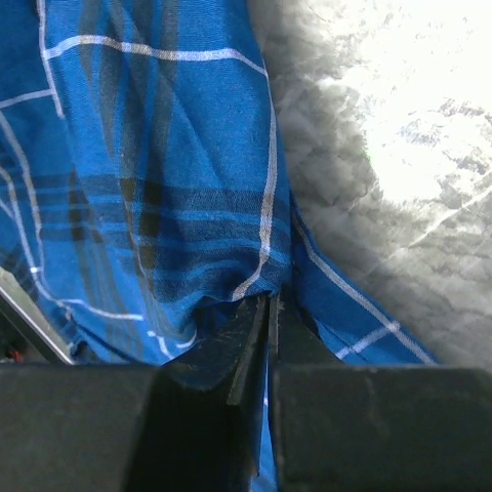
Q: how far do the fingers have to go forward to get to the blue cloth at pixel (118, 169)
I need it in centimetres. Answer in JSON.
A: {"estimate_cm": 2.6}
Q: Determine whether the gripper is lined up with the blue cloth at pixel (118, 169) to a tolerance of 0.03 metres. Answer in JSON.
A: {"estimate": false}
